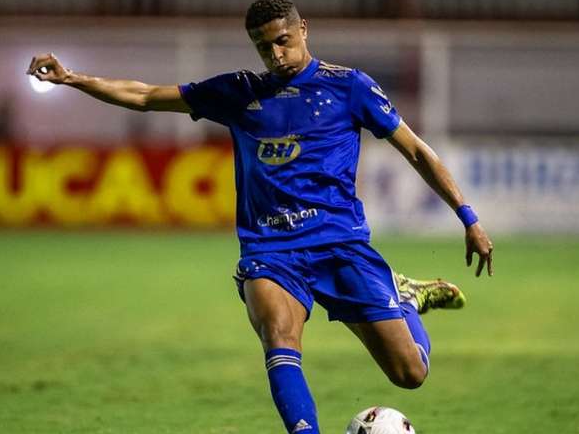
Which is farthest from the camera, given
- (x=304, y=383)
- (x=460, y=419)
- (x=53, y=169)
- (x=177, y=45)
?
(x=177, y=45)

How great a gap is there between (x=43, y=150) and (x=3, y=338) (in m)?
25.2

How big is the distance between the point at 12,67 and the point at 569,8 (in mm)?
12479

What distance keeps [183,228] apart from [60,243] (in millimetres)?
5117

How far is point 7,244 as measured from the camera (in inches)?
1802

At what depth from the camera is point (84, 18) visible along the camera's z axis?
56792 mm

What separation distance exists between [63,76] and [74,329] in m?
13.3

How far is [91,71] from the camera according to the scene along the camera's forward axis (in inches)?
2495

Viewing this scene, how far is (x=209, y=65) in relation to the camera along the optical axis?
66340mm

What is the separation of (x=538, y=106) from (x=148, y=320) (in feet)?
134

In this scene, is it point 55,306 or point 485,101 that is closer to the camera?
point 55,306

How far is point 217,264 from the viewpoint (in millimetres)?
40285

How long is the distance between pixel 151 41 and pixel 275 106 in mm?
51393

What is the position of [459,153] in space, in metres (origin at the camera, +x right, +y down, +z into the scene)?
(3.04, -1.13, 50.61)

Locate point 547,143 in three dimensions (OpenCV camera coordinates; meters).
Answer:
(5.01, -1.43, 55.04)

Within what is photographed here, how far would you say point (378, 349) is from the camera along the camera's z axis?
1378cm

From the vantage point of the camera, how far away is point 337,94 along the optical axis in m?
13.6

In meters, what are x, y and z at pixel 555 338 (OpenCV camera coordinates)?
(2.42, 1.11, 25.81)

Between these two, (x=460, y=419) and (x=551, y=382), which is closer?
(x=460, y=419)

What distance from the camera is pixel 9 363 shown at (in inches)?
882

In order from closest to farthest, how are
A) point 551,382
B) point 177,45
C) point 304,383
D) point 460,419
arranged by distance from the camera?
point 304,383, point 460,419, point 551,382, point 177,45

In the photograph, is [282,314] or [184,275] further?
[184,275]

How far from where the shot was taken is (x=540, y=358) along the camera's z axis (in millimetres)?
23468
